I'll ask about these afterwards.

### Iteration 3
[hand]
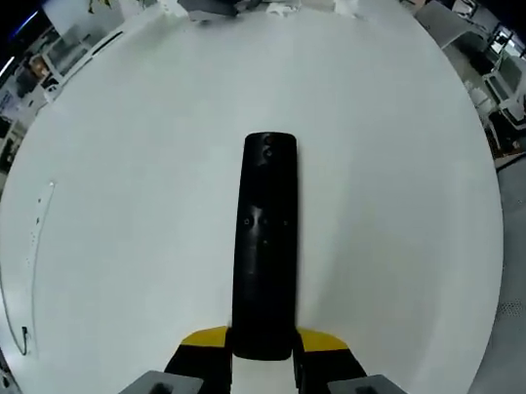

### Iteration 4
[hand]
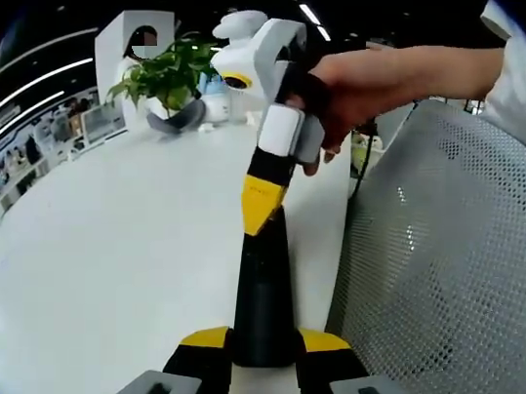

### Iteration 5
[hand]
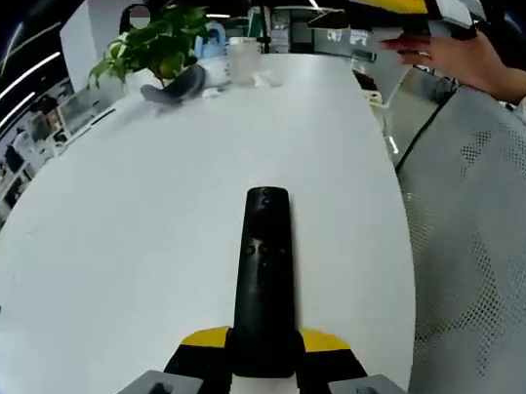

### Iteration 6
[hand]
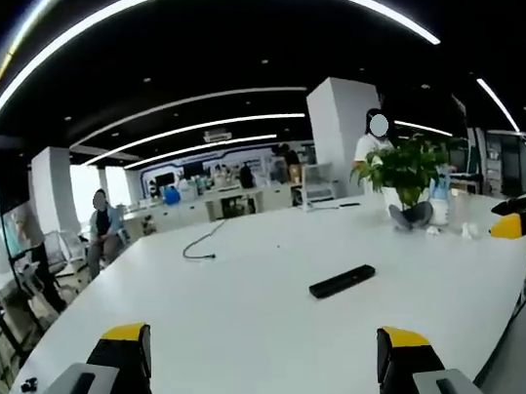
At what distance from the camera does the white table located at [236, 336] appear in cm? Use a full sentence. The depth of the white table located at [236, 336] is 26.3cm.
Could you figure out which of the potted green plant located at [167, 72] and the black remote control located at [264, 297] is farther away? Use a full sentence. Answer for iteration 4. For the potted green plant located at [167, 72] versus the black remote control located at [264, 297], the deeper object is the potted green plant.
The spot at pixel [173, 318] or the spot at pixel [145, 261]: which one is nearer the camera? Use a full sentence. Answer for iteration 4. Of the spot at pixel [173, 318] and the spot at pixel [145, 261], the camera is closer to the spot at pixel [173, 318].
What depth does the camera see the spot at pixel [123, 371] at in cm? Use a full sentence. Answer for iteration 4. The camera is separated from the spot at pixel [123, 371] by 7.7cm.
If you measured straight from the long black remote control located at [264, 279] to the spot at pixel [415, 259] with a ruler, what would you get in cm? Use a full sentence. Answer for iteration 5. The long black remote control located at [264, 279] and the spot at pixel [415, 259] sit about 15.5cm from each other.
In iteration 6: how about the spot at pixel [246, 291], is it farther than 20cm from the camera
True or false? true
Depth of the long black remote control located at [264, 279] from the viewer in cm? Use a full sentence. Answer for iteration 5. The depth of the long black remote control located at [264, 279] is 11.0cm.
